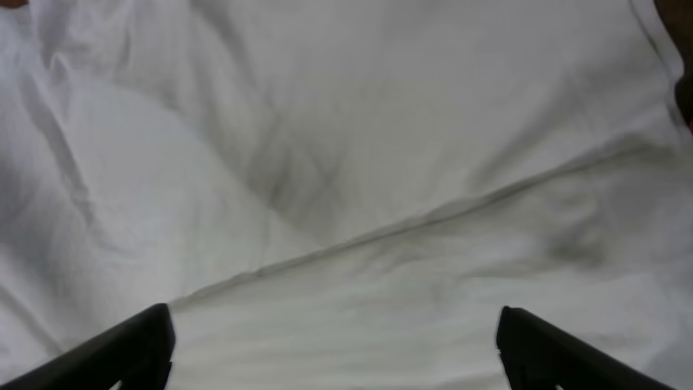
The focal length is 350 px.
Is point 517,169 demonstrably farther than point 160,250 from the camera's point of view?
No

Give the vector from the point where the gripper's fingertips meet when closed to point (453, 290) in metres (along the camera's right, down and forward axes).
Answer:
(0.056, 0.014, 0.082)

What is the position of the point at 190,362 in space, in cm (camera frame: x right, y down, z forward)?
(-11.7, 12.9, 26.7)

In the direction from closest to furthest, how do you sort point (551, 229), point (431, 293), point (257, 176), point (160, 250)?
point (551, 229) → point (431, 293) → point (257, 176) → point (160, 250)

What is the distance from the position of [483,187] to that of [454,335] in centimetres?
7.9

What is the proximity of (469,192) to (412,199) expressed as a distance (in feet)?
0.090

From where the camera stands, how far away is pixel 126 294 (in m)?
0.279

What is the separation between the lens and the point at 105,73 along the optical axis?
0.770 feet

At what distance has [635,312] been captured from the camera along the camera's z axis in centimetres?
14.8

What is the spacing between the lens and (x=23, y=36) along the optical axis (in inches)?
10.15

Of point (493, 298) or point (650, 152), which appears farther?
point (493, 298)

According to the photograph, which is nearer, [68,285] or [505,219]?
[505,219]

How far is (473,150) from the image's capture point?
0.159m

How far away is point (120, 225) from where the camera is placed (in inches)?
10.35

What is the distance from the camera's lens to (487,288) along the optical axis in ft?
0.557

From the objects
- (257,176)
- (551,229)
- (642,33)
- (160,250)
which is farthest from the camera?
(160,250)

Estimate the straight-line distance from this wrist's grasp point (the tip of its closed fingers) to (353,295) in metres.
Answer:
0.107

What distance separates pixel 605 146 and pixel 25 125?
1.280 feet

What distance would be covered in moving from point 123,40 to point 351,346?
238 mm

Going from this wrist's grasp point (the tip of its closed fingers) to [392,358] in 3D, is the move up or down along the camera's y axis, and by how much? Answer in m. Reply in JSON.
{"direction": "down", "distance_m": 0.058}

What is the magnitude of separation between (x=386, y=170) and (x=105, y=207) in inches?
8.72

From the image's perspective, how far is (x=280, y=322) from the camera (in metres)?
0.224

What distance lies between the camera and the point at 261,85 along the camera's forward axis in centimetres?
19.2

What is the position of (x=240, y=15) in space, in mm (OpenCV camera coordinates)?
(-55, -96, 188)

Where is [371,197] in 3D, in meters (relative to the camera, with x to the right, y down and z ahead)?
(0.015, 0.002, 0.182)

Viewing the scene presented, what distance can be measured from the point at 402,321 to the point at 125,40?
0.792 feet

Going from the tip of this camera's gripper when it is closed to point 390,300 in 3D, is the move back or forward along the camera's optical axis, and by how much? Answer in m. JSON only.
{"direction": "forward", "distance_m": 0.096}
